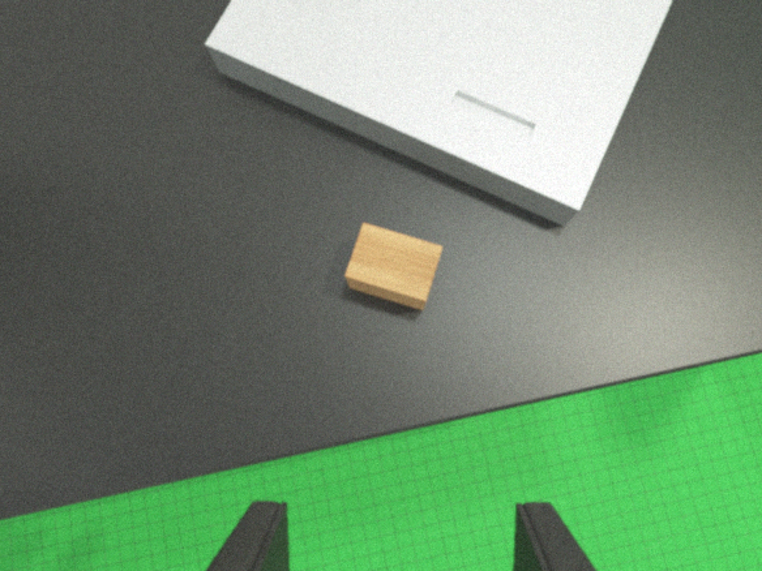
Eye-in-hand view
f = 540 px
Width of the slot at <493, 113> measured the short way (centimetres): 0.7 cm
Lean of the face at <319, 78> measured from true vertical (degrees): 90°
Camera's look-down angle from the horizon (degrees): 76°
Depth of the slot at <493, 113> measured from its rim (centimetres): 0.4 cm
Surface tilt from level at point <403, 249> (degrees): 0°
